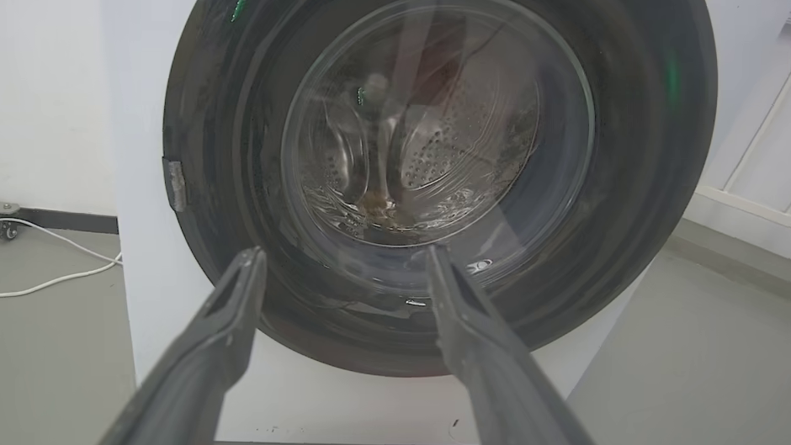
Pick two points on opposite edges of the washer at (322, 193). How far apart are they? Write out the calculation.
Actual span ~ 55.0 cm
Opposite edges: (118, 193), (692, 193)
Apparent span = 692 - 118 = 574 px
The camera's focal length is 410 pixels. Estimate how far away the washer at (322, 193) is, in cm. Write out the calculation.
Depth = focal length * actual span / apparent span = 410 * 55.0 / 574 = 39.3 cm
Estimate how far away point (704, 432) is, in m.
0.775
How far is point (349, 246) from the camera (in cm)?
47.3
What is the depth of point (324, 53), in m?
0.345
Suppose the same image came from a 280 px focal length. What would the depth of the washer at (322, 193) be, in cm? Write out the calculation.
Depth = focal length * actual span / apparent span = 280 * 55.0 / 574 = 26.8 cm
